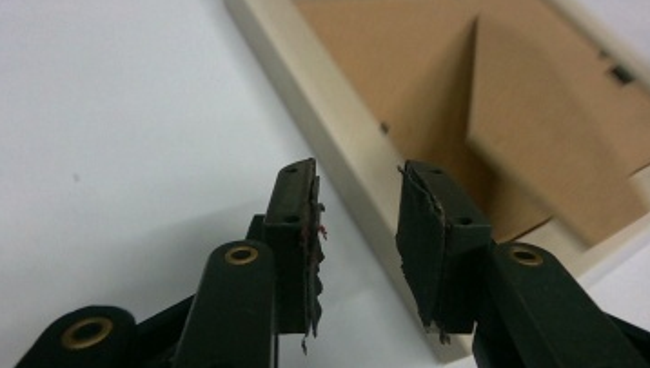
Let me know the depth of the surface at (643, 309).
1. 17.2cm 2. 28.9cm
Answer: 1
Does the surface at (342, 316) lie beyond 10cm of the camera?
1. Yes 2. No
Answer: 1
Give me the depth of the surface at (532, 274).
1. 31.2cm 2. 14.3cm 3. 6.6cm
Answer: 3
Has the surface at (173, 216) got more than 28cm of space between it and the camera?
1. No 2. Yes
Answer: 1
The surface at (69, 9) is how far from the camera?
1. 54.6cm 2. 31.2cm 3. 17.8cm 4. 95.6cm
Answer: 3
